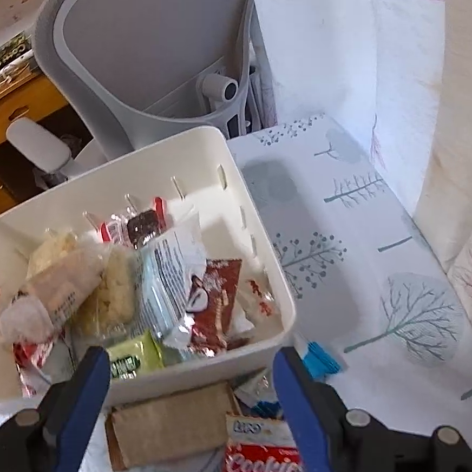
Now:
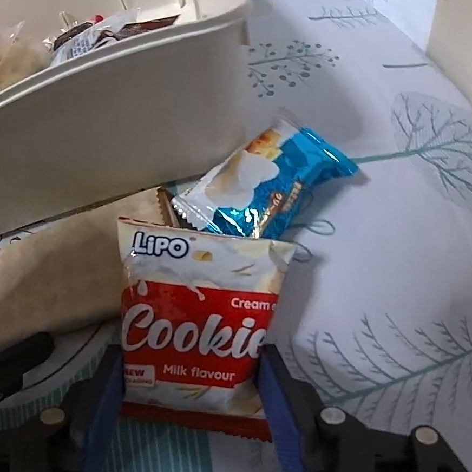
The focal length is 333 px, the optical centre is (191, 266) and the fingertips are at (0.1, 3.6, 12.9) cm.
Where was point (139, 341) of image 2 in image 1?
[236, 469]
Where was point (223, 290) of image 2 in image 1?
[276, 447]
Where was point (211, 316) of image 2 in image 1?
[269, 457]
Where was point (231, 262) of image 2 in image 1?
[280, 434]
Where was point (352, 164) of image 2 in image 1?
[342, 362]
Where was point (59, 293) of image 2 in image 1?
[172, 440]
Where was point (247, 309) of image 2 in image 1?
[286, 454]
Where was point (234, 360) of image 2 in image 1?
out of view
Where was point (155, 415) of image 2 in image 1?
out of view
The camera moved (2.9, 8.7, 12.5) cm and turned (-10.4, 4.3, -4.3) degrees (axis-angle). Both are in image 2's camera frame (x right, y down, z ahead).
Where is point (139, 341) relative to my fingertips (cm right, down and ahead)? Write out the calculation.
Match in image 1: (236, 469)
Lens distortion: too large to triangulate
Estimated depth ~ 11.5 cm
Right of the camera ~ -1.9 cm
Down from the camera ~ 2.7 cm
Offset = (right, down, depth) - fingertips = (-1.9, 2.7, 11.5) - (0.1, 3.6, 12.9) = (-2.0, -0.9, -1.4) cm
Between the fingers? maybe
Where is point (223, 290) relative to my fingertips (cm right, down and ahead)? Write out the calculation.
Match in image 1: (276, 447)
Lens distortion: too large to triangulate
Estimated depth ~ 11.4 cm
Right of the camera = (x - centre x) * depth / focal length = (223 - 191) * 11.4 / 333 = 1.1 cm
Down from the camera = (y - centre y) * depth / focal length = (290 - 266) * 11.4 / 333 = 0.8 cm
Offset = (right, down, depth) - fingertips = (1.1, 0.8, 11.4) - (0.1, 3.6, 12.9) = (1.0, -2.8, -1.5) cm
Between the fingers? no
